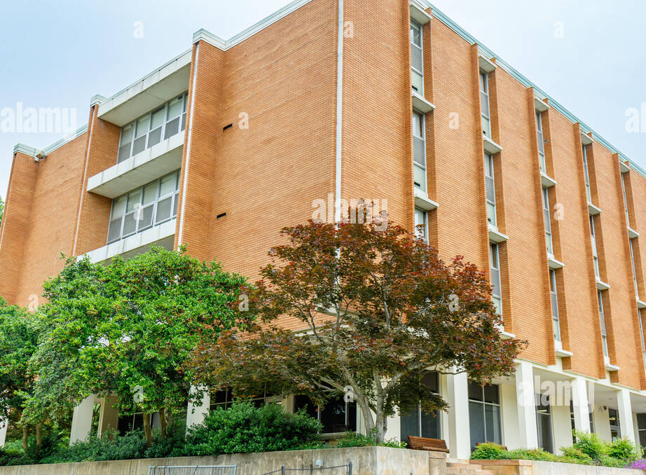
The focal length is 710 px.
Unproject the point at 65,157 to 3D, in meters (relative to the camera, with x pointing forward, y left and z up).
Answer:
(34.70, 12.44, 3.88)

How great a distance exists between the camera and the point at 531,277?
25.9m

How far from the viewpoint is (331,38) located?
22247mm

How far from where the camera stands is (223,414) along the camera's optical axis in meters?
17.8

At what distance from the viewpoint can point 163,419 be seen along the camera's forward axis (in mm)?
19863

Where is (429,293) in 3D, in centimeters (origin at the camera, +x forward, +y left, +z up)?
(1580, -241, -127)

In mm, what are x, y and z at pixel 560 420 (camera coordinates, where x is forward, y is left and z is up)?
(27908, -9544, -7321)

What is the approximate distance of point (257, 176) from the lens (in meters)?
23.3

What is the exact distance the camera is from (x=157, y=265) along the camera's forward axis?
64.8 ft

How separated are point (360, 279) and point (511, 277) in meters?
10.3

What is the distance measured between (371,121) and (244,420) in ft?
32.3

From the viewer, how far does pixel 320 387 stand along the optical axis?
16.7 meters

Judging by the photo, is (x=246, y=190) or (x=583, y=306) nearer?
(x=246, y=190)

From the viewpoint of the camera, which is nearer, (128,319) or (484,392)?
(128,319)

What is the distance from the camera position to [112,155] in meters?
31.3

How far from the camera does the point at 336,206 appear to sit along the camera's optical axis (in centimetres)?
1979

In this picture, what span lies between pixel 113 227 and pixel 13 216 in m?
8.18

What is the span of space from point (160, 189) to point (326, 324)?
47.1 feet

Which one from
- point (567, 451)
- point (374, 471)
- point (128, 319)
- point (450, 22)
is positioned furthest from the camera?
point (450, 22)

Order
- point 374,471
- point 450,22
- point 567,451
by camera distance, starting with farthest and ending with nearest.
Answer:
point 450,22 → point 567,451 → point 374,471

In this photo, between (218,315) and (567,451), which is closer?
(218,315)

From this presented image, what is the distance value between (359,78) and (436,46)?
4.93m

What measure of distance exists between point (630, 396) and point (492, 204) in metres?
12.6
